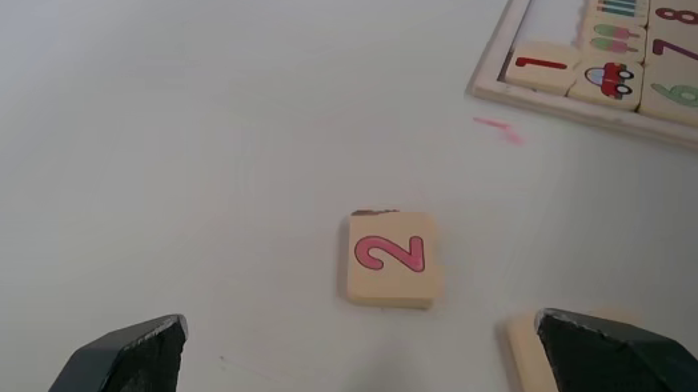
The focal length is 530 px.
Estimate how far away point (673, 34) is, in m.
0.241
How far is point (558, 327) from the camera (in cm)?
9.4
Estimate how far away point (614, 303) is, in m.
0.153
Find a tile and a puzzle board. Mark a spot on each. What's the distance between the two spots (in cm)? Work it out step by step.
Tile: pixel (392, 266), depth ≈ 15.7 cm
Puzzle board: pixel (644, 63), depth ≈ 22.8 cm
Gap in the image plane ≈ 15.1 cm
Depth gap = 22.8 - 15.7 = 7.1 cm
Total distance = √(gap in the image plane² + depth gap²) = √(15.1² + 7.1²) = 16.7 cm
